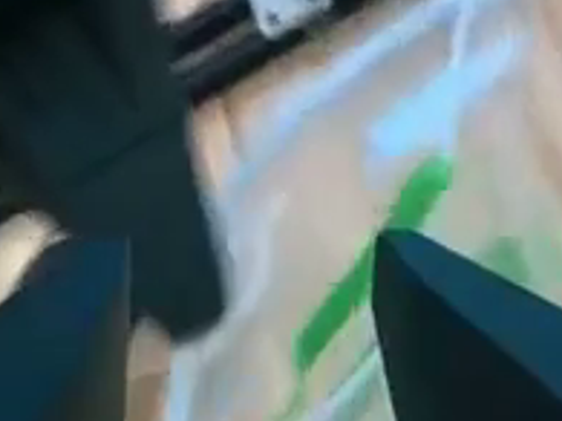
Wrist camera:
Question: Depth of the surface at (208, 162) from the viewer? Answer in metres.
Answer: 0.611m

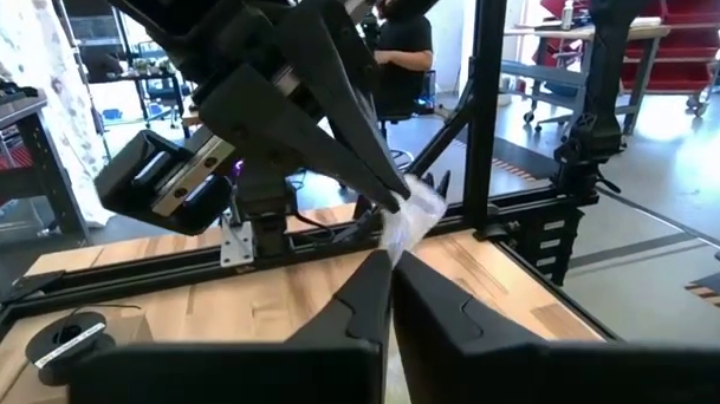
Question: Depth of the surface at (216, 170) from the viewer? Answer in metres.
Answer: 0.184m

